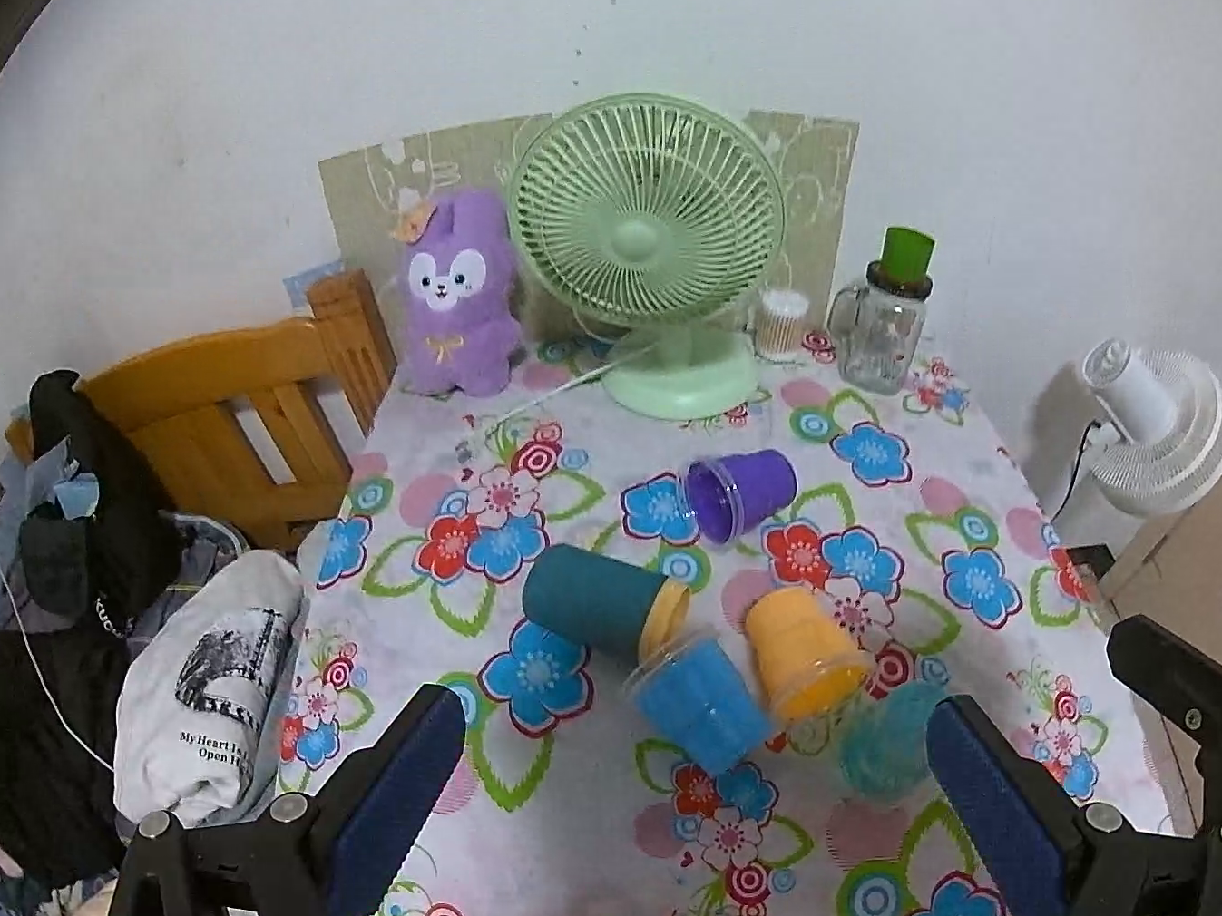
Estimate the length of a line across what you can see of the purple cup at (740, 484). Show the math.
True size ~ 9.3 cm
Endpoints: (691, 513), (786, 458)
Size in the image = sqrt((786 - 691)**2 + (513 - 458)**2) = 110 px
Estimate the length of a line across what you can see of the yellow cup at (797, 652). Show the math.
True size ~ 6.3 cm
Endpoints: (762, 685), (834, 620)
Size in the image = sqrt((834 - 762)**2 + (685 - 620)**2) = 97 px
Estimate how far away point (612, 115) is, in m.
0.307
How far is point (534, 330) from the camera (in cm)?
64.5
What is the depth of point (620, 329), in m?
0.612
